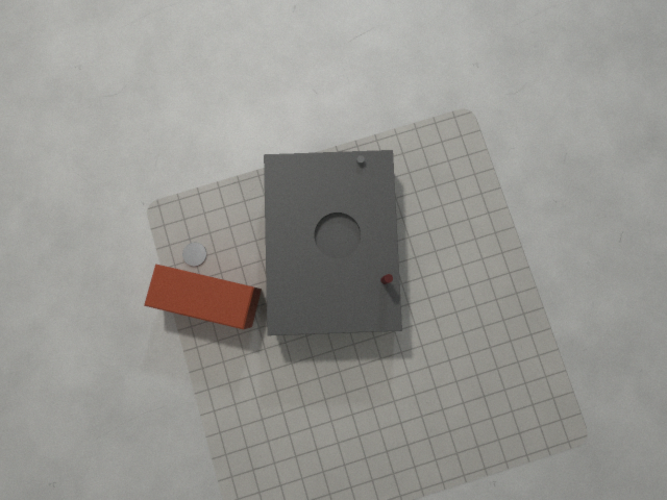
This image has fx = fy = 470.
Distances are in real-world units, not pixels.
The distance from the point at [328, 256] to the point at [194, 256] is 0.133 m.
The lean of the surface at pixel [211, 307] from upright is 90 degrees.
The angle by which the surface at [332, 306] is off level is 0 degrees.
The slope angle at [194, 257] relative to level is 0 degrees.
